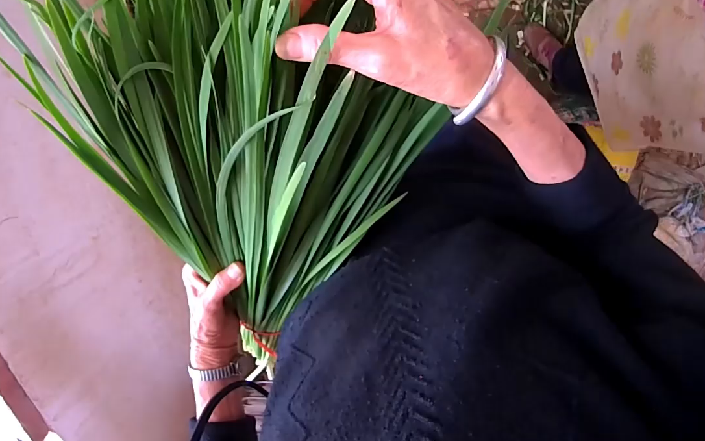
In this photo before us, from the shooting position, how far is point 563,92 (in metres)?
1.080

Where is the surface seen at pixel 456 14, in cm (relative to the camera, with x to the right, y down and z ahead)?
(5.9, -10.7, 18.8)

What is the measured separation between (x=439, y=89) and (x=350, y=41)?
0.052 metres

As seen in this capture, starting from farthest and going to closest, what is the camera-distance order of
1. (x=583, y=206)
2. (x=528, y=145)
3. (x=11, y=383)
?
1. (x=11, y=383)
2. (x=583, y=206)
3. (x=528, y=145)

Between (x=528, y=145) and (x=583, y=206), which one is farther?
(x=583, y=206)

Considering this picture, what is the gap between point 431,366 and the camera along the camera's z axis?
19.1 cm

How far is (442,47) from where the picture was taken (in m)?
0.185

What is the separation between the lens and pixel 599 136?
34.44 inches

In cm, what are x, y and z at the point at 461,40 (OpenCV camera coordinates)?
(5.9, -9.0, 18.5)

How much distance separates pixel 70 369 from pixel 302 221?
0.743 meters

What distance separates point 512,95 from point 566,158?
7.2cm

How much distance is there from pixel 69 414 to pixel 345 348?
30.31 inches

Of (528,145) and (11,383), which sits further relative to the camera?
(11,383)

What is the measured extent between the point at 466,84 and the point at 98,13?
0.216 m

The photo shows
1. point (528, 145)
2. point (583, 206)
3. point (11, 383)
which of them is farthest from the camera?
point (11, 383)

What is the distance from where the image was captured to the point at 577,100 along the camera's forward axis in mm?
1013

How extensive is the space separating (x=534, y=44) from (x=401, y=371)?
116.8 centimetres

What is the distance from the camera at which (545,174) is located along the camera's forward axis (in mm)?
258

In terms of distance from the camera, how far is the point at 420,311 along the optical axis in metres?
0.239

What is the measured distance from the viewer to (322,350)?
260 millimetres

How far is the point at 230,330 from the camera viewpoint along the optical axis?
0.408 m

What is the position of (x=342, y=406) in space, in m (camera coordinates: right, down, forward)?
(-0.002, 0.103, 0.203)
